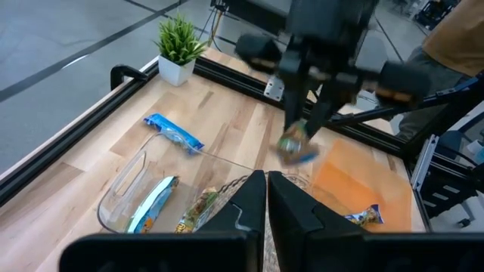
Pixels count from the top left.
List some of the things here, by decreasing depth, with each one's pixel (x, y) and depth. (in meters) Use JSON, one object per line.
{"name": "orange cloth", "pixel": [349, 180], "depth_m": 0.570}
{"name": "green potted plant", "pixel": [179, 47], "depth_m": 0.549}
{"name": "blue snack package", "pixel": [163, 125], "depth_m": 0.497}
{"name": "blue snack package", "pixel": [372, 214], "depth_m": 0.479}
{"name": "clear plastic bin", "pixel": [159, 158], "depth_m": 0.462}
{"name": "wicker basket", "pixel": [218, 201], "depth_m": 0.431}
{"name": "blue snack package", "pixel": [144, 218], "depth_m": 0.350}

